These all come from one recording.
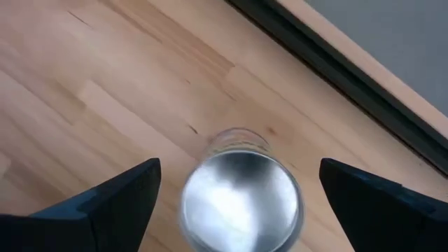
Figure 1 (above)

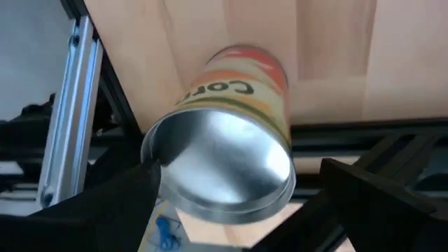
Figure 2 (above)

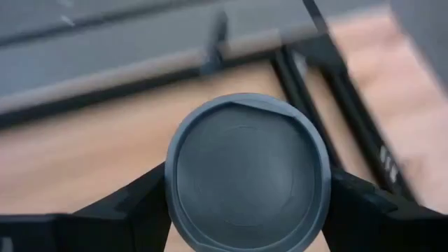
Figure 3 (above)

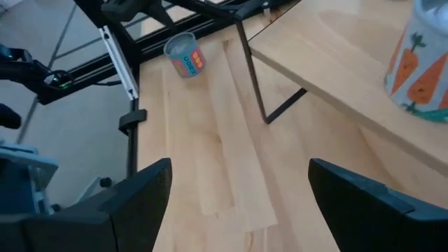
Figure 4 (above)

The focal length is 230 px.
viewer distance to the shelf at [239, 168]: 32.3 cm
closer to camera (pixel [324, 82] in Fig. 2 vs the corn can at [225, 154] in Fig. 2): The corn can at [225, 154] in Fig. 2
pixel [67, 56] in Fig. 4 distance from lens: 261.1 cm
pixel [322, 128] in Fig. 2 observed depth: 18.5 cm
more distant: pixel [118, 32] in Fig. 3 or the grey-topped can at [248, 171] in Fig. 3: Pixel [118, 32] in Fig. 3
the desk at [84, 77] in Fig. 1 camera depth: 22.6 cm
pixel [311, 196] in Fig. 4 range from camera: 27.5 cm
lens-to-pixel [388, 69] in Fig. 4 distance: 15.8 cm
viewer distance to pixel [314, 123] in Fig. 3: 27.3 cm
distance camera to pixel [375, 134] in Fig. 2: 16.8 cm
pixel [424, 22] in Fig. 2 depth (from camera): 13.8 cm
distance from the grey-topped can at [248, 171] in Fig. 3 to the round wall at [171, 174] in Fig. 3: 3.3 cm
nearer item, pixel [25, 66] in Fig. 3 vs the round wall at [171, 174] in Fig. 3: The round wall at [171, 174] in Fig. 3
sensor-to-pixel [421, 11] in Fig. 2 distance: 13.5 cm
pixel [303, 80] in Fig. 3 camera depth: 29.2 cm
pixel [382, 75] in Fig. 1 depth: 22.0 cm
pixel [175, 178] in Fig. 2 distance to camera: 12.3 cm
